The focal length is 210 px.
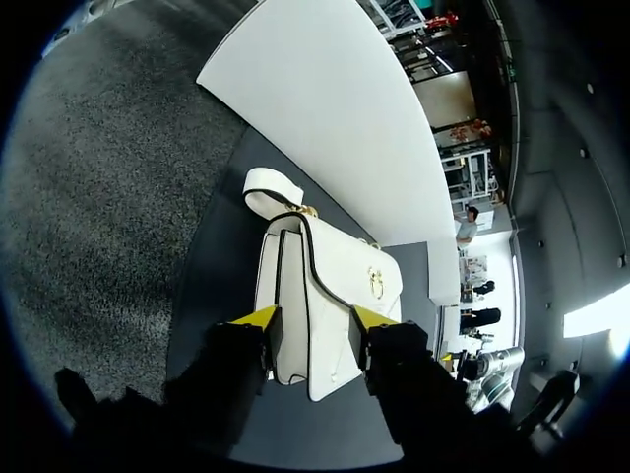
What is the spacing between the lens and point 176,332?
108mm

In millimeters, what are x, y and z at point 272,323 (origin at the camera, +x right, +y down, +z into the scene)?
(-21, 44, 95)

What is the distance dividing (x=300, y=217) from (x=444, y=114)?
4978mm

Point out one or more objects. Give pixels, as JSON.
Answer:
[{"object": "bag", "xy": [320, 296]}]

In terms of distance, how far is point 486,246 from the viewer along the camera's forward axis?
178.22 inches

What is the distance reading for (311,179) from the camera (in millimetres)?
248

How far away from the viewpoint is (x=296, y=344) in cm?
11.9

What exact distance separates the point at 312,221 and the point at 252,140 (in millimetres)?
113

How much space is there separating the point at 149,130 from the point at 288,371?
201 millimetres

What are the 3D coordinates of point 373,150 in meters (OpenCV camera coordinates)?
(0.058, -0.083, 0.187)

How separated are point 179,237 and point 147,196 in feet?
0.127

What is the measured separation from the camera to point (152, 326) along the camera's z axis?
0.096m

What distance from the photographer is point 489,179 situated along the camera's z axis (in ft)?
9.185

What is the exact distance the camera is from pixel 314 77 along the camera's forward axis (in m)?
0.128

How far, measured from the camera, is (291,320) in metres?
0.123

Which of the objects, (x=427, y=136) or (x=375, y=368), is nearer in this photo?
(x=375, y=368)

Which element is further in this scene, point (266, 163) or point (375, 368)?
point (266, 163)

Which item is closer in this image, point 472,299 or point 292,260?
point 292,260
